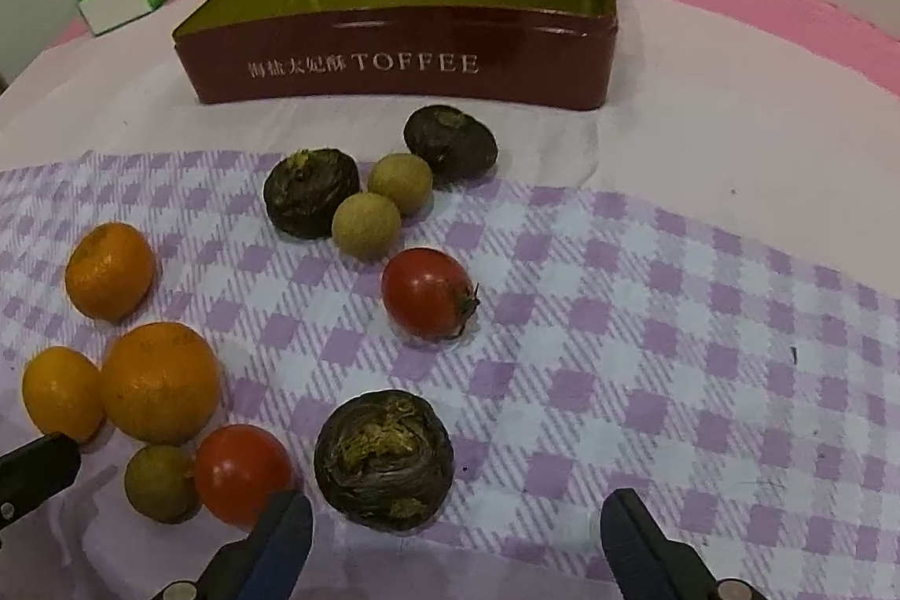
Question: Is the width of the dark wrinkled fruit @ (382, 453) smaller than 1 in?
Answer: no

Question: Which side is the checked purple-and-white cloth @ (836, 450) on compared to the dark wrinkled fruit @ (382, 453) in the image, right or left?
Answer: right

